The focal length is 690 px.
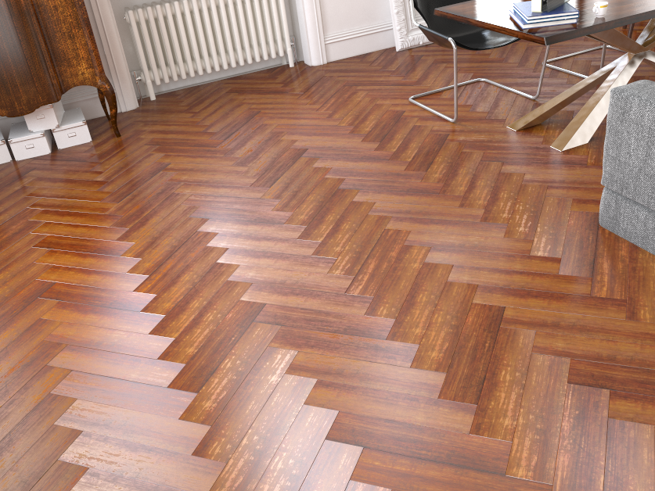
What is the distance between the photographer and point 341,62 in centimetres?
610

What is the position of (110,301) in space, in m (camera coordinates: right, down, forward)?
(-0.98, 0.25, 3.14)

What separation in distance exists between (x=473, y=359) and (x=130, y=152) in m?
3.16

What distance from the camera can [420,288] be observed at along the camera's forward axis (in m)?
2.92

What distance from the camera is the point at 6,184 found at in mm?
4563

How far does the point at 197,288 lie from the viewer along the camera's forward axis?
10.3ft

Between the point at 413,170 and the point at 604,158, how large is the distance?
3.89ft

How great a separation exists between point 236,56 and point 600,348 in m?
4.44

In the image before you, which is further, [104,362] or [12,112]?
[12,112]

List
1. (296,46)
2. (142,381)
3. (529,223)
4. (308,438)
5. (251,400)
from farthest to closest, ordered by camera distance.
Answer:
(296,46)
(529,223)
(142,381)
(251,400)
(308,438)

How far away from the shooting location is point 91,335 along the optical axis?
292cm

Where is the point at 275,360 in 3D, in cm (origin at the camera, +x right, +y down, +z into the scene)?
(-20, 44, 262)

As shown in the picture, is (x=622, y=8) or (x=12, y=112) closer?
(x=622, y=8)

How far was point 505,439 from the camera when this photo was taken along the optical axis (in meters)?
2.14

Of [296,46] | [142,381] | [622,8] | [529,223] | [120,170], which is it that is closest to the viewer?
[142,381]

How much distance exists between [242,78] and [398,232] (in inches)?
127

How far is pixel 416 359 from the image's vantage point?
2.53 m

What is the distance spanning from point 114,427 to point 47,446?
0.74 feet

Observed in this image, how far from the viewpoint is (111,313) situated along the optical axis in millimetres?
3054

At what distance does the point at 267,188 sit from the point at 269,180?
0.36ft

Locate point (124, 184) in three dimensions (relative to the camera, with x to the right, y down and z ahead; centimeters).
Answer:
(-125, -37, 430)

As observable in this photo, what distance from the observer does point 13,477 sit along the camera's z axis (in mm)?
2269

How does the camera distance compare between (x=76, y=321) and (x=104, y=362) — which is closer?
(x=104, y=362)
